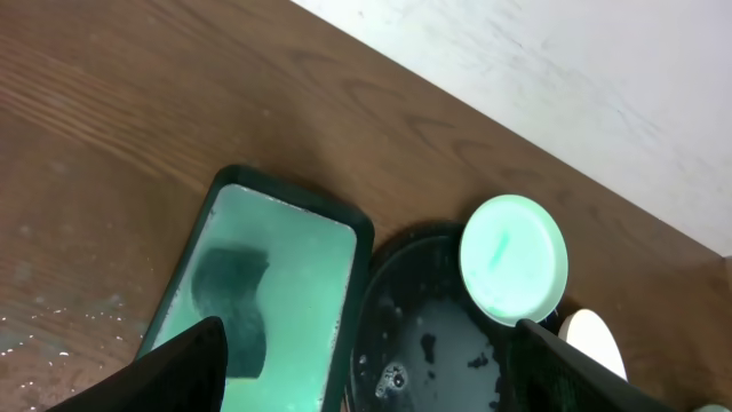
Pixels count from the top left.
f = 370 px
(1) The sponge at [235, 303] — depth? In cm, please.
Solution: 37.6
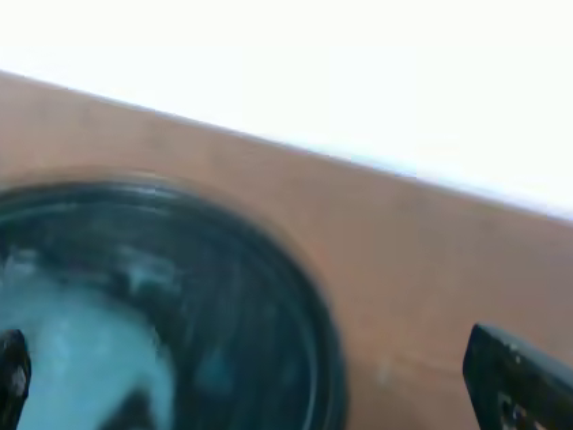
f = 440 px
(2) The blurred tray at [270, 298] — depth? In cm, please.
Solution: 33.8
